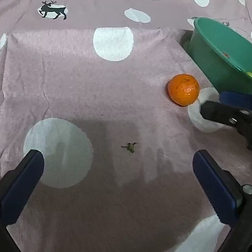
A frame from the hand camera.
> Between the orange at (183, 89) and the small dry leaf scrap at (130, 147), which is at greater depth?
the orange
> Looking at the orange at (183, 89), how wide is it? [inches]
1.7 in
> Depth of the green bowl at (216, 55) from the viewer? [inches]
8.7 in
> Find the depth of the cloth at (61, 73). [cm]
22.4 cm
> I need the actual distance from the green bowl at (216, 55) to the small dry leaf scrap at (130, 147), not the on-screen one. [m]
0.172 m
